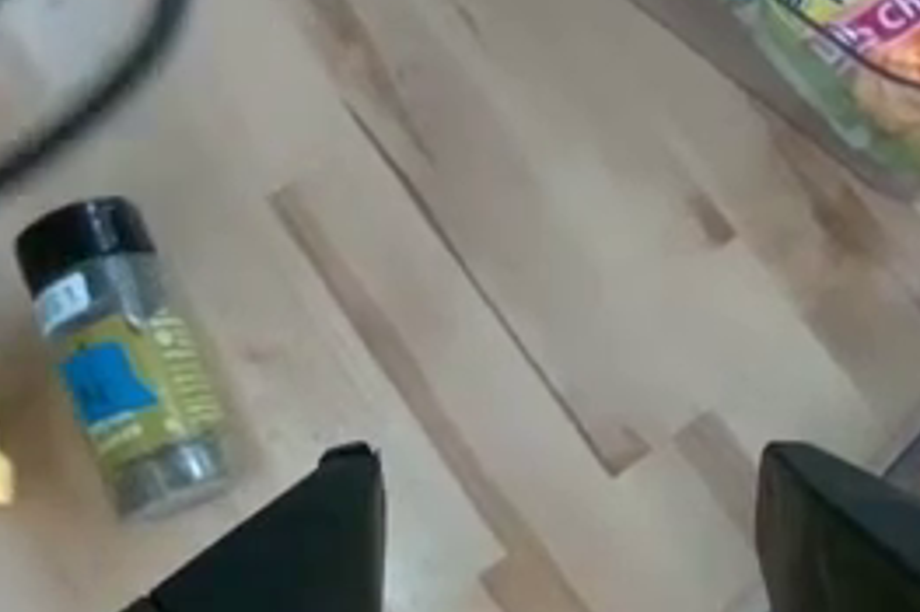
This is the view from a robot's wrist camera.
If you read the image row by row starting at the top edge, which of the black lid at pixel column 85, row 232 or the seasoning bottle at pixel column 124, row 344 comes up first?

The black lid.

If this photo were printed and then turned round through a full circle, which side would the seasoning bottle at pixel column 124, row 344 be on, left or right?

Left.

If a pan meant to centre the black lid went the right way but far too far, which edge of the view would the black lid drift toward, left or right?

Right.

